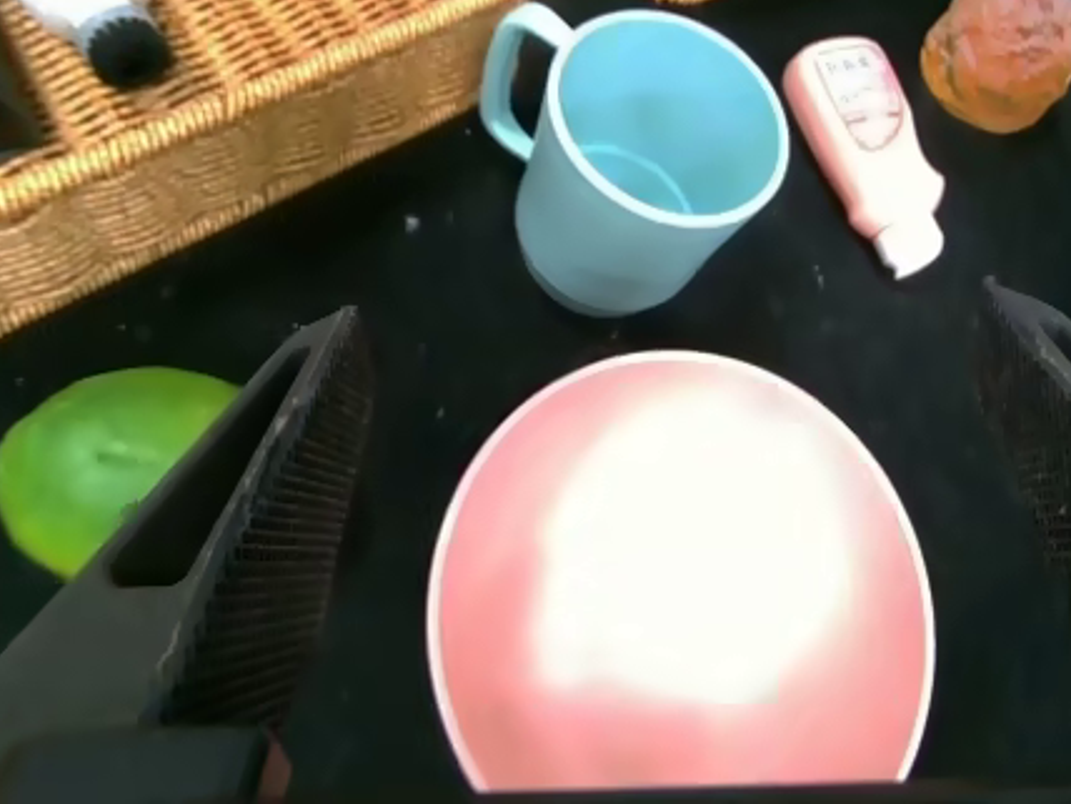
Q: To make the green fruit at (93,449) as far from the camera as the blue mug, which way would the green fruit at (93,449) need to move, toward the camera or away from the camera?
A: away from the camera
Q: From the camera's view, to catch the blue mug before it topples sideways into the green fruit at (93,449), put the support on its left or right side?
A: left
Q: Which of the blue mug or the green fruit at (93,449) would a right-to-left scan of the image pass over first?
A: the blue mug
Q: If this were one lens of a stereo pair, which would show the larger disparity between left and right images: the blue mug or the green fruit at (93,449)?
A: the green fruit
